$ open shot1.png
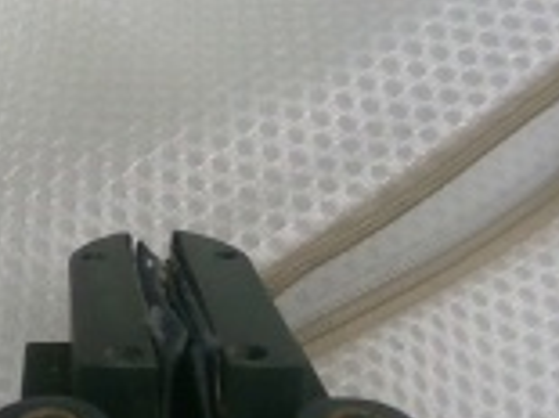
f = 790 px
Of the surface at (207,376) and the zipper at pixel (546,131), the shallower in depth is the surface at (207,376).
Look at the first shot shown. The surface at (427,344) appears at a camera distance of 132 mm.
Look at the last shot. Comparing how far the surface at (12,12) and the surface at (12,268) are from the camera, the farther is the surface at (12,12).
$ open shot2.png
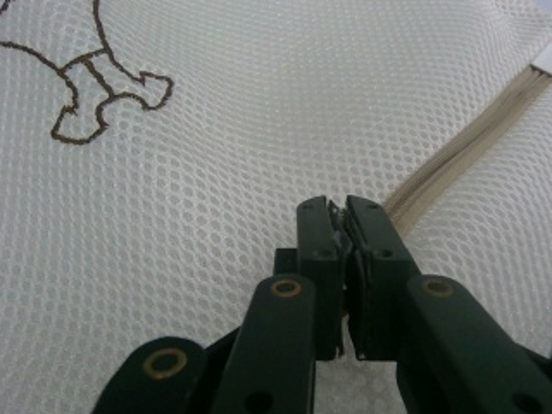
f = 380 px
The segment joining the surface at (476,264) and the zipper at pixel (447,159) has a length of 44 mm.
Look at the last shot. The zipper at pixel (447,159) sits 137 mm from the camera.
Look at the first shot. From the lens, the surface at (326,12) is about 155 mm away.
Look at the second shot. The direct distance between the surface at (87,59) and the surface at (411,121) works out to 125 mm.
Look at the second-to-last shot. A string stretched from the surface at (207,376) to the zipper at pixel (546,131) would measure 95 mm.
